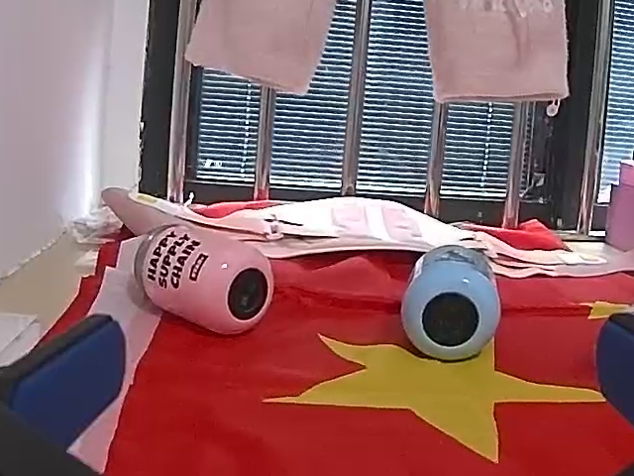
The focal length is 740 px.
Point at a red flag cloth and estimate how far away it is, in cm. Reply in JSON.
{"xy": [309, 418], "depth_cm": 46.1}
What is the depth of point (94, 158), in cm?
109.3
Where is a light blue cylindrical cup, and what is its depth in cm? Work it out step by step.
Pixel: (453, 297)
Opposite edges: (402, 303), (499, 303)
Apparent size = 499 - 402 = 97 px
Actual size ~ 8.0 cm
Depth = focal length * actual size / apparent size = 740 * 8.0 / 97 = 61.0 cm
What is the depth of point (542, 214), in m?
1.255
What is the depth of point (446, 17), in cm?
104.7
